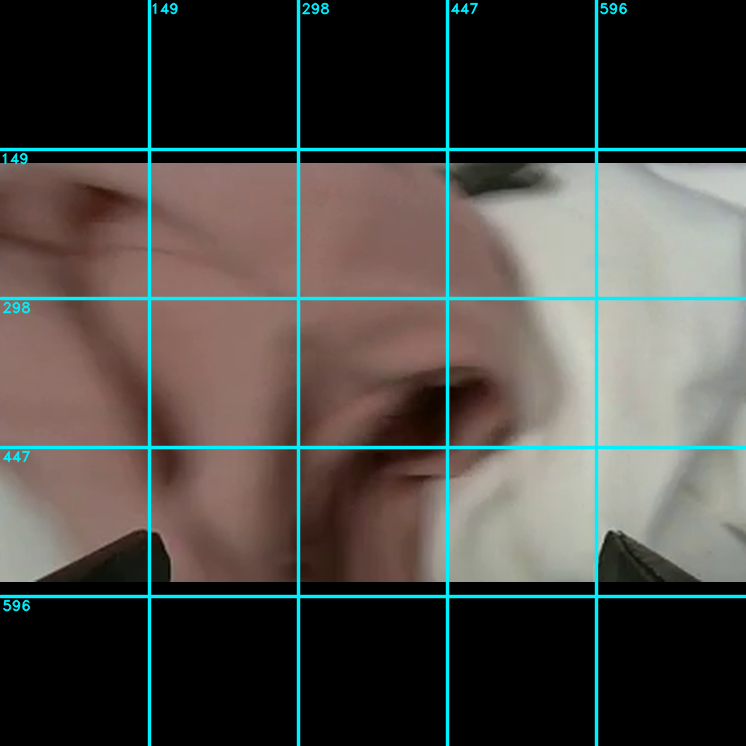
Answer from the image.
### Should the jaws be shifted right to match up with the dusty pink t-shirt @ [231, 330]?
No

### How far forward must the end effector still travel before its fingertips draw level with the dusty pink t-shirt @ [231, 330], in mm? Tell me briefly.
68mm forward.

